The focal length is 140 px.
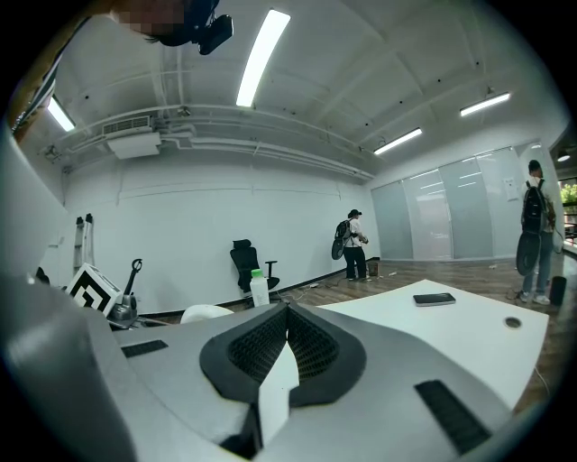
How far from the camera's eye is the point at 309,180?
3.16 metres

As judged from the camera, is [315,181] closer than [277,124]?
No

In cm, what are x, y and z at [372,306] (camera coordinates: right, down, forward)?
(32.8, 28.1, 45.1)

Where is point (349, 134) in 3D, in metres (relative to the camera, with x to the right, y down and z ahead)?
(1.657, -2.759, 3.081)

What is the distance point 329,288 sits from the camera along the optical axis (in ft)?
8.34

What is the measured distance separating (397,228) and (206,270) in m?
4.82

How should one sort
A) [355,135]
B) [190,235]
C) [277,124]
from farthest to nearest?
[355,135] > [277,124] > [190,235]

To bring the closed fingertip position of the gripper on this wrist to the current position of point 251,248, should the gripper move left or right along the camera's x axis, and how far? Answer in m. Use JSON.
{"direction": "left", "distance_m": 0.669}

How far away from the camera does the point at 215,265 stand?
83.35 inches

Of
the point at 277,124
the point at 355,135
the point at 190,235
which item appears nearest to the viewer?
the point at 190,235

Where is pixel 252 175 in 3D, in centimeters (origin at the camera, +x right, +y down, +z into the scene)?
(-72.0, -117.9, 252.7)

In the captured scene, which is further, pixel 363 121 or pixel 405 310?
pixel 363 121

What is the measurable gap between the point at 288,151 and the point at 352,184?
259.6cm

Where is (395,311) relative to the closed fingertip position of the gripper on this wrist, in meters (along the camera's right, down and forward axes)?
(0.387, 0.222, 0.269)

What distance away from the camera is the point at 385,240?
3.77 metres

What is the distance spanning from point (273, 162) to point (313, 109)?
4.851 ft

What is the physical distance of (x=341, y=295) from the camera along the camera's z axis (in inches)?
84.63

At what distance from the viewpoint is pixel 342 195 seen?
3.62 meters

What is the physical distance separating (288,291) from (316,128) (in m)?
3.14

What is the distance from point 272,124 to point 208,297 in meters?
3.39

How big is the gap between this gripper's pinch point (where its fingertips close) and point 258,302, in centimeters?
39.2

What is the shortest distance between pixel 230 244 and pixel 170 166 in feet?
5.96

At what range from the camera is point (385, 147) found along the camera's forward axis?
2404 mm

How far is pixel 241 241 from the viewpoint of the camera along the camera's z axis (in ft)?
7.33

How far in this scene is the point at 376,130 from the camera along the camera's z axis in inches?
99.79

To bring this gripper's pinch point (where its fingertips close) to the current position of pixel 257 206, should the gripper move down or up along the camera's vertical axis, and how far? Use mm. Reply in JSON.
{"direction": "up", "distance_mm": 600}
